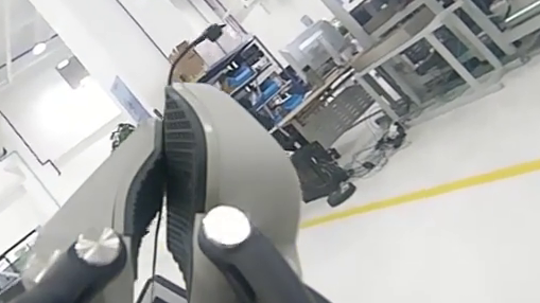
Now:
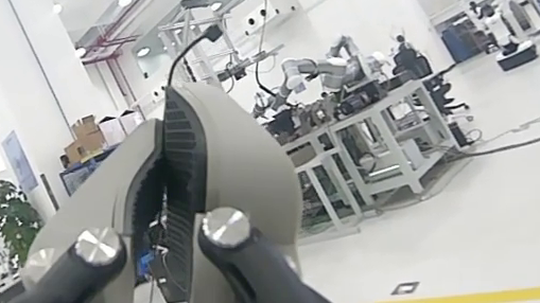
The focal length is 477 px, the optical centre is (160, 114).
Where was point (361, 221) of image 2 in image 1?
[504, 75]
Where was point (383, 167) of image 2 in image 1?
[522, 8]
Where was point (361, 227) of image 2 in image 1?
[504, 81]
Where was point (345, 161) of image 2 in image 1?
[471, 14]
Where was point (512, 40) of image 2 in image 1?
out of view
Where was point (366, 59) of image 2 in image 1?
out of view
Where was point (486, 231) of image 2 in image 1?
out of view
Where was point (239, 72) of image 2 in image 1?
out of view
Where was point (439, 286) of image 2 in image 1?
out of view
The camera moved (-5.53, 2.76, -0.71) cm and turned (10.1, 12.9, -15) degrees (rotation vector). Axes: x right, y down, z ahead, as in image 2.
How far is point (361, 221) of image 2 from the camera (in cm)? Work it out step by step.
Match in image 1: (504, 75)
Lens distortion: small
With the camera's turn undone = (504, 75) rotated by (-10.1, -12.9, 15) degrees = (354, 226)
Shift in x = 354 - 361 = -7 px, too small to triangulate
Estimated depth: about 379.6 cm
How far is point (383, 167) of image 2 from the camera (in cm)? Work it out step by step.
Match in image 1: (522, 8)
Lens distortion: small
With the camera's turn undone = (522, 8) rotated by (-10.1, -12.9, 15) degrees = (377, 172)
Shift in x = 377 - 383 = -6 px, too small to triangulate
Estimated depth: about 394.9 cm
